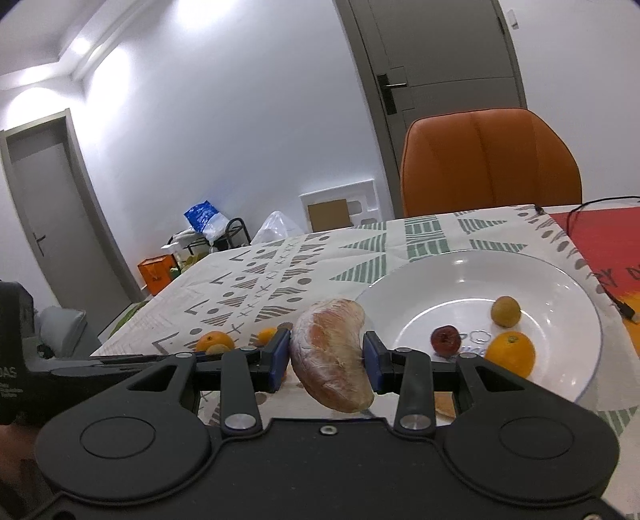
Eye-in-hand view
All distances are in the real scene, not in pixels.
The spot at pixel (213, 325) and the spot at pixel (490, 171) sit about 0.70 m from each other.
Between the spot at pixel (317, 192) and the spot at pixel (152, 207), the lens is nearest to the spot at pixel (317, 192).
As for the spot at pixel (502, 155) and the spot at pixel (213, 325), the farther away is the spot at pixel (502, 155).
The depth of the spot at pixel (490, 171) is 0.65 m.
